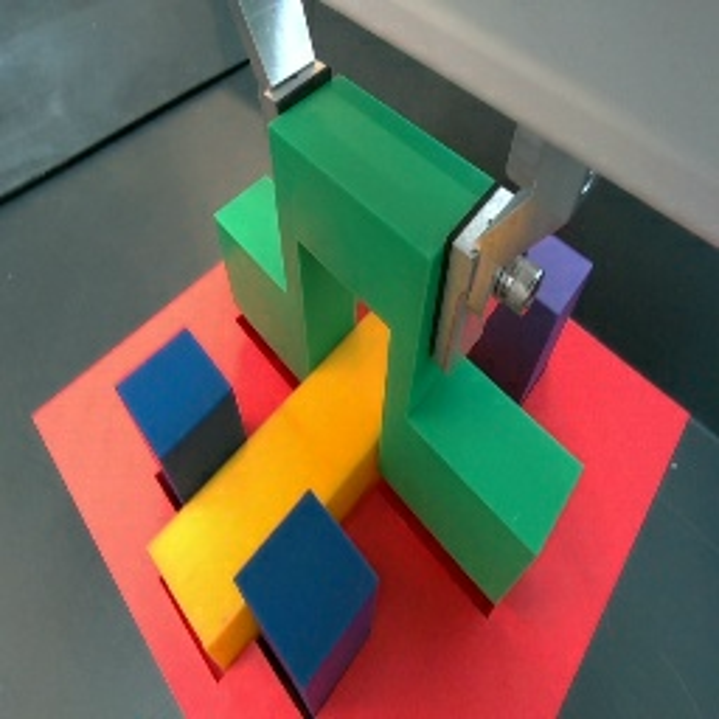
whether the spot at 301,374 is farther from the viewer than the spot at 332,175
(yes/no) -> yes
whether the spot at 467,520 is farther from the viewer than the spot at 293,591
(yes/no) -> yes
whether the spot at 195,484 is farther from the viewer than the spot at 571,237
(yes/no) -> no
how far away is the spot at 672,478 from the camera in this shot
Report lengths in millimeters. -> 259 millimetres
